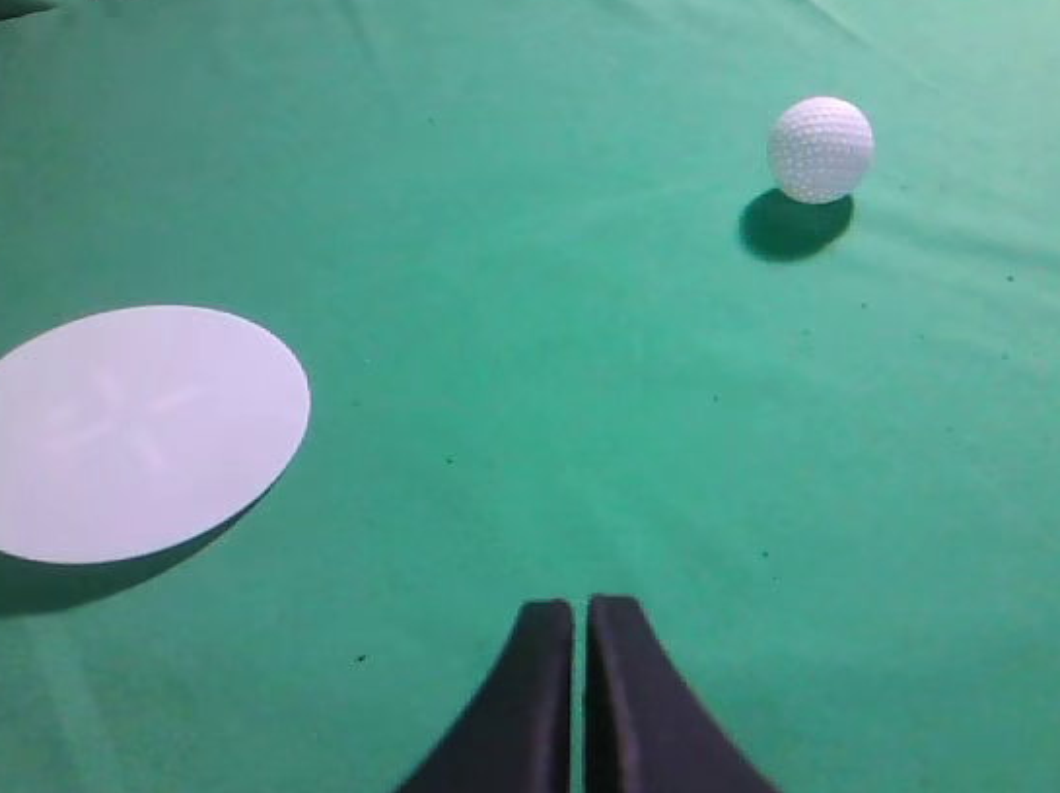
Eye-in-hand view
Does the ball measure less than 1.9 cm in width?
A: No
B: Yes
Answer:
A
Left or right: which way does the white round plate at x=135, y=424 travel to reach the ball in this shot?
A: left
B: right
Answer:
B
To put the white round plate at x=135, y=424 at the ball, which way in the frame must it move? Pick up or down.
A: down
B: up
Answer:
B
